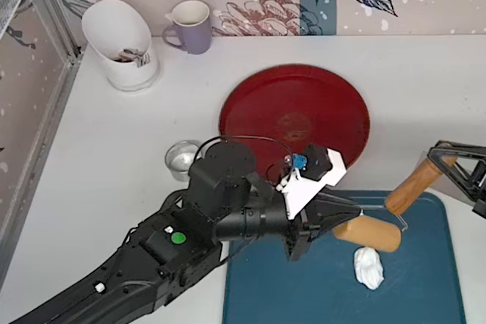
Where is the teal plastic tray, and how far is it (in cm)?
(386, 273), 87.7 cm
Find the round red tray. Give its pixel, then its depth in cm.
(276, 112), 111.2 cm
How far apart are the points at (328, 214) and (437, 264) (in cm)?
32.6
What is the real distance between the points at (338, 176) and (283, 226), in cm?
9.4
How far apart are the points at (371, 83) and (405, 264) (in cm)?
41.4
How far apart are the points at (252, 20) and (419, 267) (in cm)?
65.9
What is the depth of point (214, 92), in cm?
114.1
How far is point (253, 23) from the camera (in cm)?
125.0
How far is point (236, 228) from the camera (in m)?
0.621
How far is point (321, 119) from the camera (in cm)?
110.4
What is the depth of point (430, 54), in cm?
123.1
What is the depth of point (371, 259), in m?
0.881
